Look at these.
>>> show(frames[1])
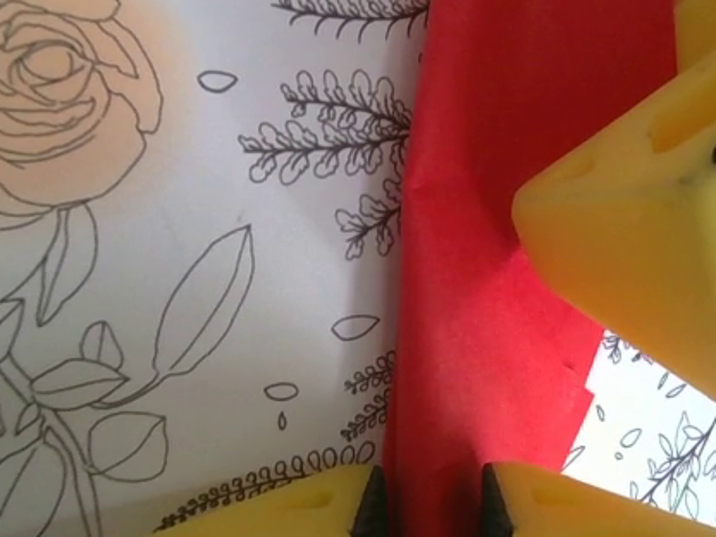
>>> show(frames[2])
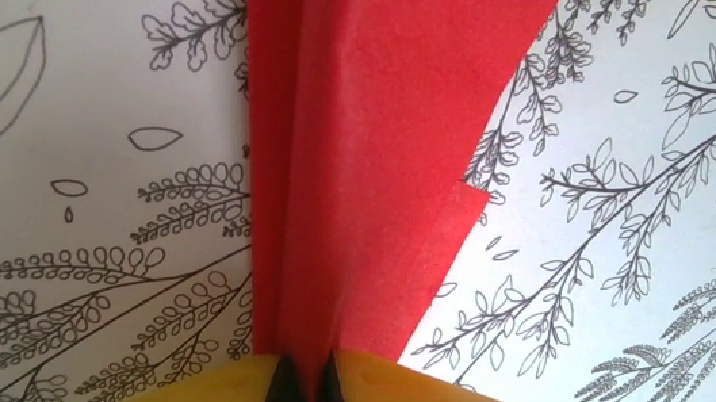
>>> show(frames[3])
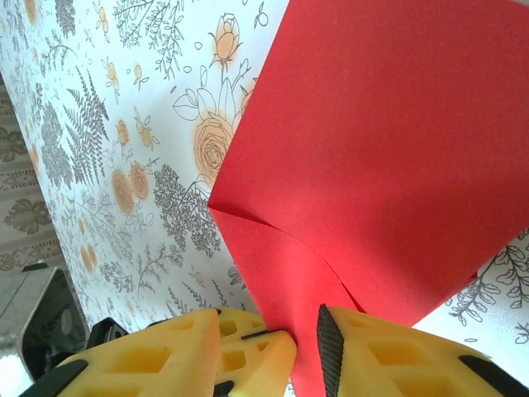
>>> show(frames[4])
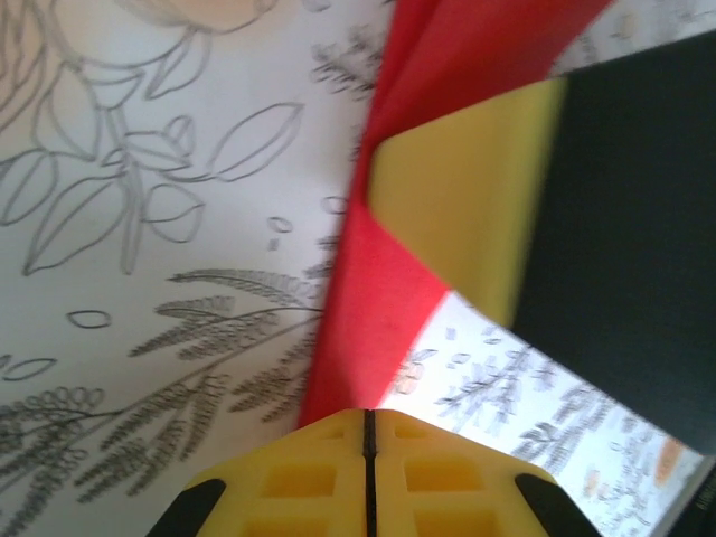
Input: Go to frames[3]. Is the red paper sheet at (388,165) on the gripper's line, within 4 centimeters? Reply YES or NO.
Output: NO
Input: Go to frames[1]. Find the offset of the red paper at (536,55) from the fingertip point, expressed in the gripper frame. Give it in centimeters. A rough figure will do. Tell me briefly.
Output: The move is 2 centimeters to the right, 5 centimeters up and 3 centimeters forward.
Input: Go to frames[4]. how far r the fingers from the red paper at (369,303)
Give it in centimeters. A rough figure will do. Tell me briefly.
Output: That's about 3 centimeters.
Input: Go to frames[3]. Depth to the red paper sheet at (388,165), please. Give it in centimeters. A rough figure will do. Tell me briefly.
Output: Roughly 10 centimeters.
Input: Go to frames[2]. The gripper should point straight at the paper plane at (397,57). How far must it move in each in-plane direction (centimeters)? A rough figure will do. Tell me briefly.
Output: 1 centimeter to the right and 5 centimeters up, then it's aligned.
